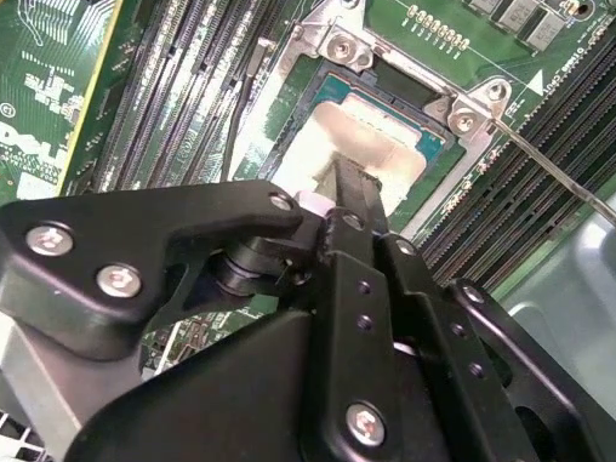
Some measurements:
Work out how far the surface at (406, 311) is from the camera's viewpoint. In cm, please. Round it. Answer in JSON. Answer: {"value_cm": 10}
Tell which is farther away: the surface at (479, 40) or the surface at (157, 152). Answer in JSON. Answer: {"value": "surface at (157, 152)"}
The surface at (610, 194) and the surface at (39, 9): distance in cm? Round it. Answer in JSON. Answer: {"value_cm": 20}
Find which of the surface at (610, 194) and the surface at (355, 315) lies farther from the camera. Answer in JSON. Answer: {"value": "surface at (610, 194)"}
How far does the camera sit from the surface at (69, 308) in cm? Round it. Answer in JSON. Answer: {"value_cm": 6}
